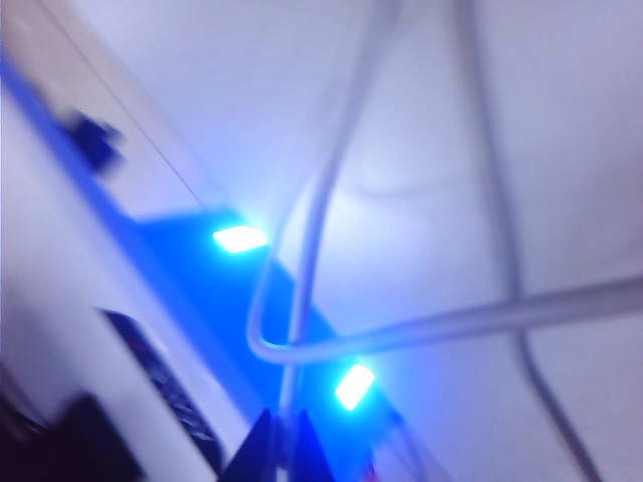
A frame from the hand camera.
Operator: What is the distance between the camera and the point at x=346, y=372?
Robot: The point at x=346, y=372 has a depth from the camera of 239 mm.
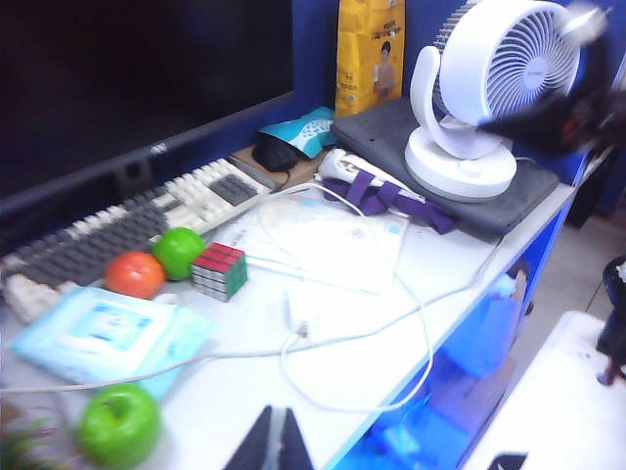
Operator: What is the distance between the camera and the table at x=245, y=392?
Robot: The table at x=245, y=392 has a depth from the camera of 547 mm.
